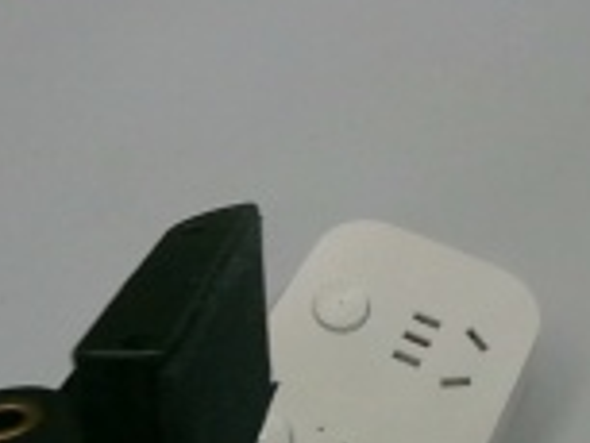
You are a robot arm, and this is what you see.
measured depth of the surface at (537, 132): 11.9 in
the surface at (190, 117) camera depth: 12.7 in
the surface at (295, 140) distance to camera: 12.3 in
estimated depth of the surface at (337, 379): 8.5 in
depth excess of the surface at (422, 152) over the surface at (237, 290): 8.1 in
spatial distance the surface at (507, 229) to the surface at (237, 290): 7.8 in
